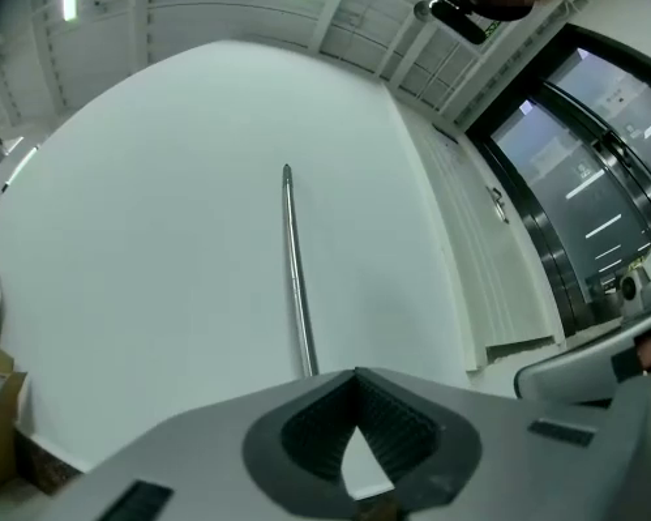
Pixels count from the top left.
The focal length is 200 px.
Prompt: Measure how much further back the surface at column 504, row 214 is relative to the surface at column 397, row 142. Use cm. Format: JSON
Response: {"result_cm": 27.1}

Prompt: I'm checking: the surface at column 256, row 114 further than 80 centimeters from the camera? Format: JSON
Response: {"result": false}

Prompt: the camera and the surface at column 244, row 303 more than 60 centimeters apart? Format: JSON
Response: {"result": false}

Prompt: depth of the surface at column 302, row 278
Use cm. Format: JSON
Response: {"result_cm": 34.3}

